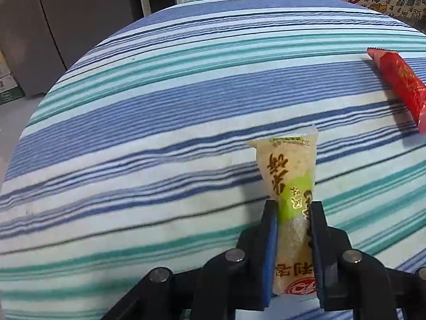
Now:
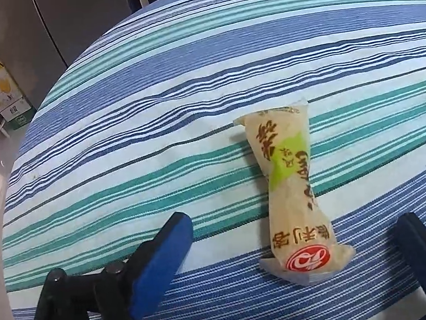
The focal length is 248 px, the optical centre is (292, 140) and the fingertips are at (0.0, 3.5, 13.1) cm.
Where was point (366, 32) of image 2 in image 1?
[371, 97]
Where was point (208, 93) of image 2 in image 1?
[212, 160]
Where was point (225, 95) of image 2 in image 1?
[230, 164]
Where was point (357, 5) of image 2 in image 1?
[366, 56]
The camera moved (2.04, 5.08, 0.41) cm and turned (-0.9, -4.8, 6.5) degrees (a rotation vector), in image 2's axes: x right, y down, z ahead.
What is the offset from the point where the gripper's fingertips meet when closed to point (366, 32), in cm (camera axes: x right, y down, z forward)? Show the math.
Same point in image 1: (371, 97)
Lens distortion: too large to triangulate
Depth by eye ≈ 22.3 cm
Right of the camera ≈ 7.4 cm
Down from the camera ≈ -10.7 cm
From the fingertips = (right, down, depth) - fingertips = (7.4, -10.7, 22.3) - (0.0, 3.5, 13.1) = (7.4, -14.2, 9.2) cm
Between the fingers? no
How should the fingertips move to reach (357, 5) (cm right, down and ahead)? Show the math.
Same point in image 1: (366, 56)
Lens distortion: too large to triangulate
Depth by eye ≈ 27.2 cm
Right of the camera ≈ 8.3 cm
Down from the camera ≈ -17.0 cm
From the fingertips = (right, down, depth) - fingertips = (8.3, -17.0, 27.2) - (0.0, 3.5, 13.1) = (8.3, -20.5, 14.1) cm
Between the fingers? no
